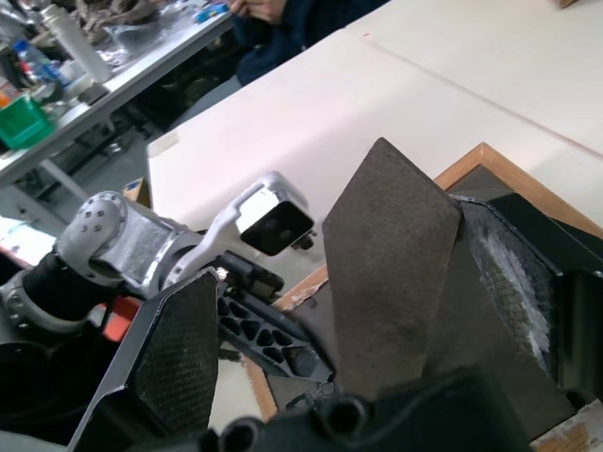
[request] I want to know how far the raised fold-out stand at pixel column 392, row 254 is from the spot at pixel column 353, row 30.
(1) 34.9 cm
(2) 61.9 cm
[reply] (2) 61.9 cm
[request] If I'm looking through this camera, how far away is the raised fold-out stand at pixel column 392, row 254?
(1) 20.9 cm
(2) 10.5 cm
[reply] (2) 10.5 cm
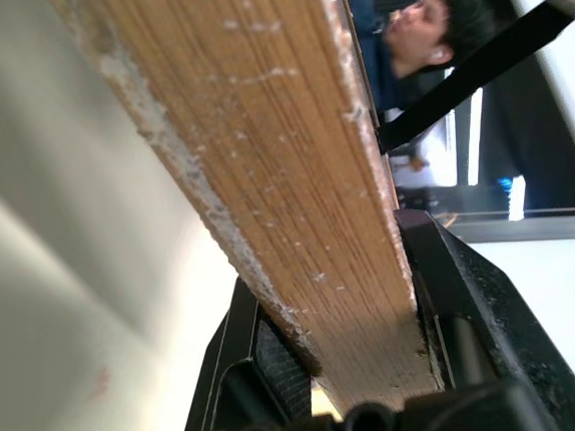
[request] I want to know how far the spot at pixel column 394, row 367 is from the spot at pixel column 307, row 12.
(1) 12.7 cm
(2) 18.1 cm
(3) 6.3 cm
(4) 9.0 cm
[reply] (3) 6.3 cm
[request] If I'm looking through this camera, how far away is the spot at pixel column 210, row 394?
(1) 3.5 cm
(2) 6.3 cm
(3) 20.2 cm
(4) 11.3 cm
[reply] (2) 6.3 cm
